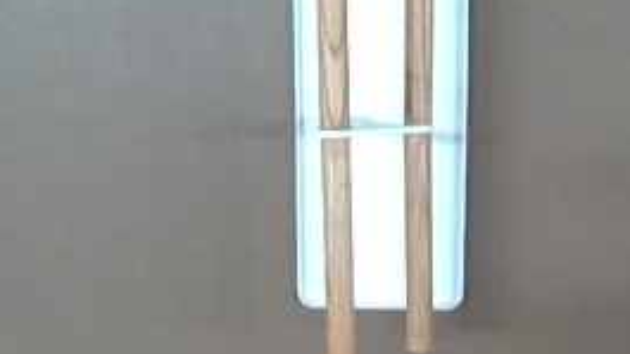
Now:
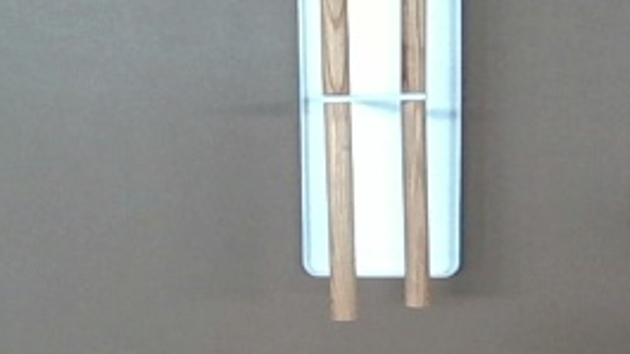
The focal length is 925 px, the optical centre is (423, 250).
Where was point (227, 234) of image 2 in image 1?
[217, 260]
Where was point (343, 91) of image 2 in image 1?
[342, 125]
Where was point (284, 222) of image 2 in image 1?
[277, 249]
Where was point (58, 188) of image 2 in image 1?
[37, 211]
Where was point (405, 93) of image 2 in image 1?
[409, 126]
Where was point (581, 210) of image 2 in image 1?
[592, 240]
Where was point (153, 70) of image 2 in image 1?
[138, 86]
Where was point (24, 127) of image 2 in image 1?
[1, 145]
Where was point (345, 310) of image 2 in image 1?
out of view
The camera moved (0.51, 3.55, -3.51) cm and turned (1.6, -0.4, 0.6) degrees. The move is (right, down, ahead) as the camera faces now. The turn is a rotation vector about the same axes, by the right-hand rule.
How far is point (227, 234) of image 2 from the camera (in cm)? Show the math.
Same point in image 1: (217, 260)
Lens distortion: small
Without the rotation = (217, 260) rotated by (-1.6, 0.4, -0.6) degrees = (224, 288)
Disparity in y = 288 - 234 = 54 px
Pixels from centre = 288 - 250 = 38 px
Depth = (focal length · move down - pixels from centre · move ahead) / disparity = (925 · 3.55 - 38 · (-3.51)) / 54 = (3283.75 - (-133.38)) / 54 = 3417.13 / 54 = 63.3 cm
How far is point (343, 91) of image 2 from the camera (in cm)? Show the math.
Same point in image 1: (342, 125)
Lens distortion: small
Without the rotation = (342, 125) rotated by (-1.6, 0.4, -0.6) degrees = (348, 152)
Disparity in y = 152 - 91 = 61 px
Pixels from centre = 152 - 250 = -98 px
Depth = (focal length · move down - pixels from centre · move ahead) / disparity = (925 · 3.55 - (-98) · (-3.51)) / 61 = (3283.75 - 343.98) / 61 = 2939.77 / 61 = 48.2 cm
